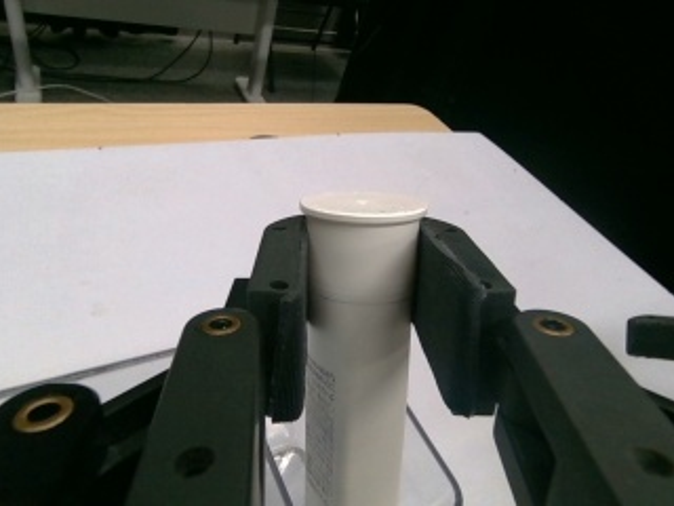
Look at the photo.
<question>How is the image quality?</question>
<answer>Somewhat soft and grainy.</answer>
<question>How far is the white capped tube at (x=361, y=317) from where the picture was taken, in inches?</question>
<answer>~3.9 inches</answer>
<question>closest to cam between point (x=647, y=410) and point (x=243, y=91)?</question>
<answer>point (x=647, y=410)</answer>
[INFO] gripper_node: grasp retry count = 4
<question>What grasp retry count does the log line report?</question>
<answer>The log line reports a grasp retry count of 4.</answer>
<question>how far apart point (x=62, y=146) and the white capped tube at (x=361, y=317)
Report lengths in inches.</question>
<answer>~13.3 inches</answer>
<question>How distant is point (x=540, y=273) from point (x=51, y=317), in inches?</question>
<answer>~13.1 inches</answer>
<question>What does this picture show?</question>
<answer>A black two-fingered gripper holds a white cylindrical tube upright over a clear container on a white tabletop.</answer>
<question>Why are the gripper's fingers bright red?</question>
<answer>They aren't red; they're black.</answer>
